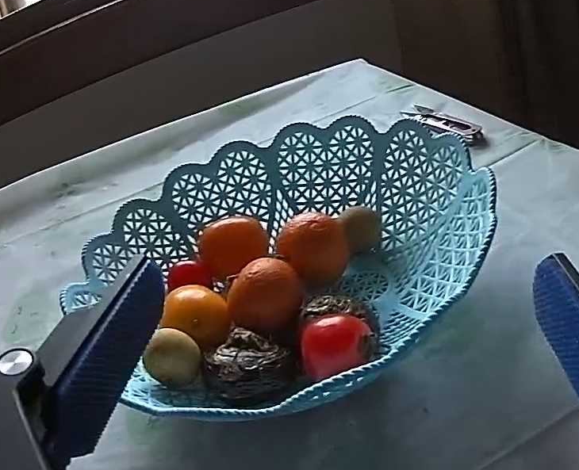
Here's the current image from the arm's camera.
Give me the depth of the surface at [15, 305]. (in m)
0.343
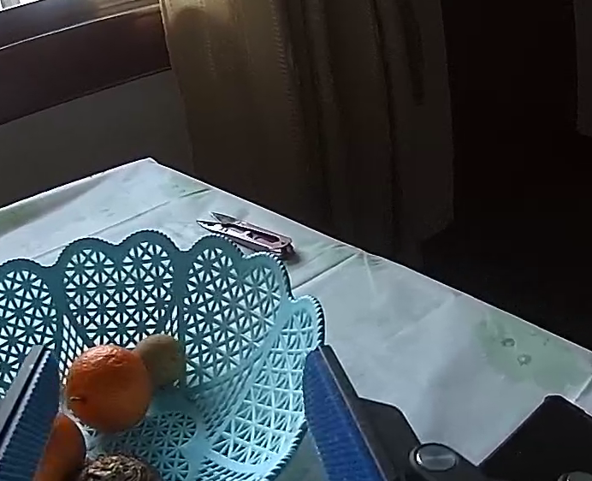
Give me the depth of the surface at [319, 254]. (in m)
0.349
